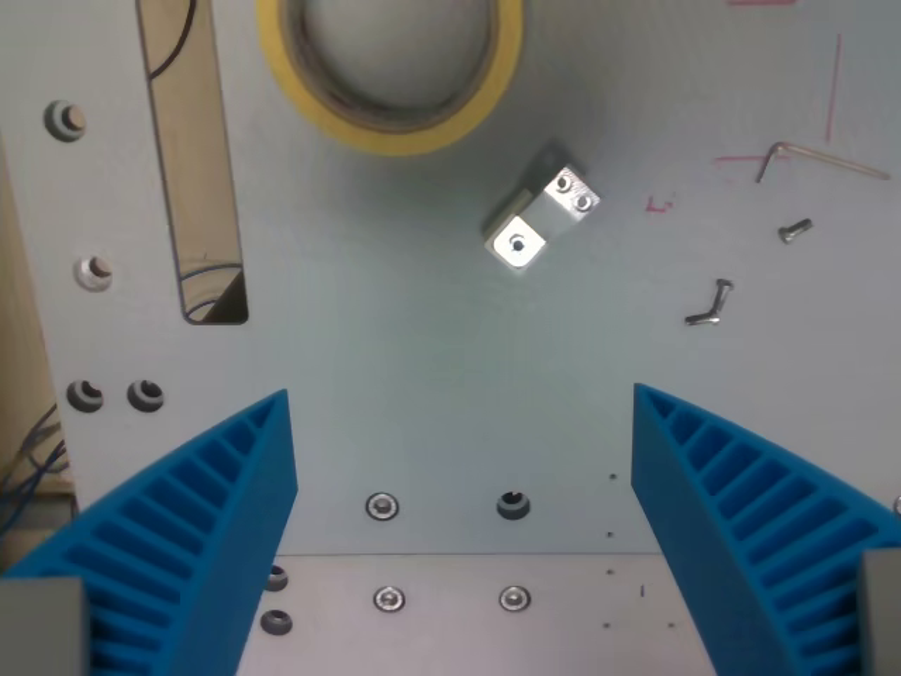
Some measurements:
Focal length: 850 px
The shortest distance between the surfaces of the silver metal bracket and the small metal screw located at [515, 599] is 7.6 inches.
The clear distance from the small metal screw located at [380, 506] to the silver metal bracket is 5.8 inches.
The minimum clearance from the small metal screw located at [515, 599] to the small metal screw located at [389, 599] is 2.1 inches.
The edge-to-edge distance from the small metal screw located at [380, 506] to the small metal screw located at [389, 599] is 1.8 inches.
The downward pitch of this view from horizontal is 68 degrees.
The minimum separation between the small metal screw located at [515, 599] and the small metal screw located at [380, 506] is 3.1 inches.
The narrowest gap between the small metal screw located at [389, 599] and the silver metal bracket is 8.0 inches.
